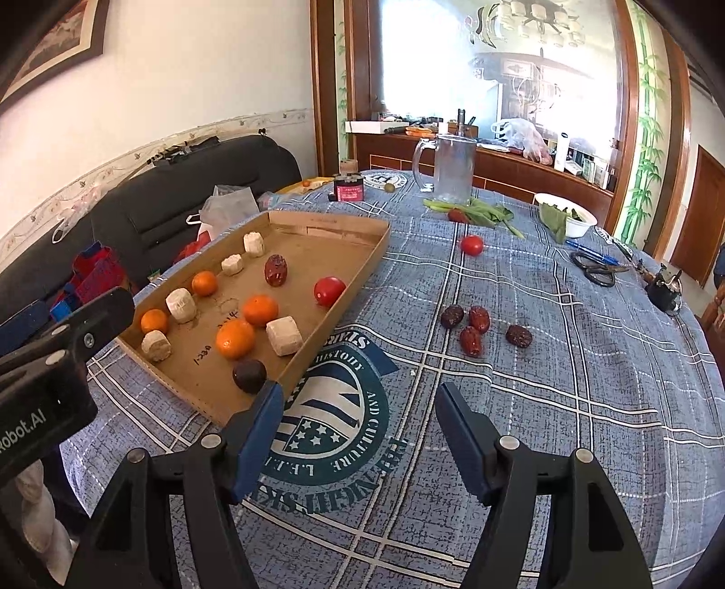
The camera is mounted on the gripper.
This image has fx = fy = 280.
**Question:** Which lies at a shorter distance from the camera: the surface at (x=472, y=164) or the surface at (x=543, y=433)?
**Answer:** surface at (x=543, y=433)

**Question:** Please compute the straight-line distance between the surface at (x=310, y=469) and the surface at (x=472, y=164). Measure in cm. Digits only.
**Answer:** 52

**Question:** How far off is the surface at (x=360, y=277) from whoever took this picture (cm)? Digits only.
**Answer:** 27

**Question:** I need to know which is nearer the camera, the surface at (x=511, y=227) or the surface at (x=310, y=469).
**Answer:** surface at (x=310, y=469)

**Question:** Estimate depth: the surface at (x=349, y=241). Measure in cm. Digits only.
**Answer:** 37

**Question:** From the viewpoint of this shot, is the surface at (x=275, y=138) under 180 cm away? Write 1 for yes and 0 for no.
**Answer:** 1

